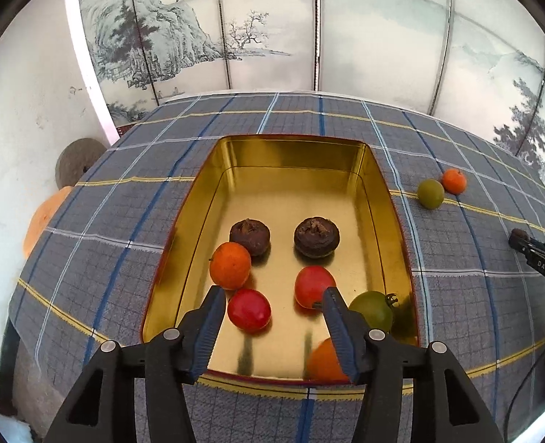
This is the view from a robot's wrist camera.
<question>From this vantage point, how far off is the point at (415,89)? Use millimeters.</question>
<answer>630 mm.</answer>
<question>For this image, determine the depth of the point at (184,342). Use millimeters.</question>
<answer>68 mm.</answer>
<question>Need the farther of the point at (201,142) and the point at (92,306) from the camera.</question>
<answer>The point at (201,142).</answer>
<question>What is the distance between the camera and the point at (177,160)? Use millimeters.</question>
<answer>312 mm.</answer>
<question>What is the depth value of the point at (434,89)? Use millimeters.</question>
<answer>596 mm.</answer>
